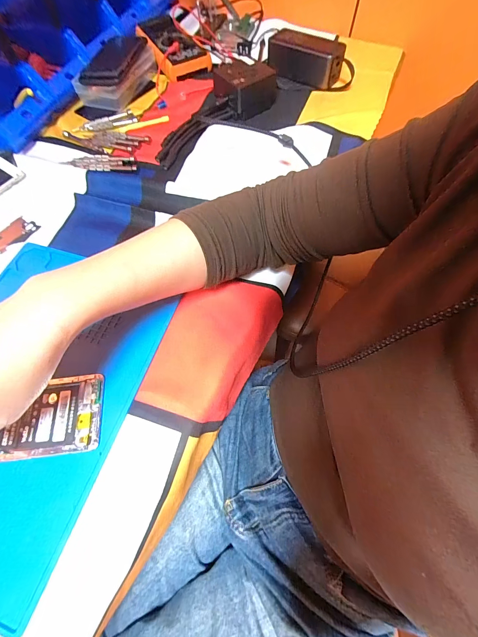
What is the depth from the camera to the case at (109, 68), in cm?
49.4
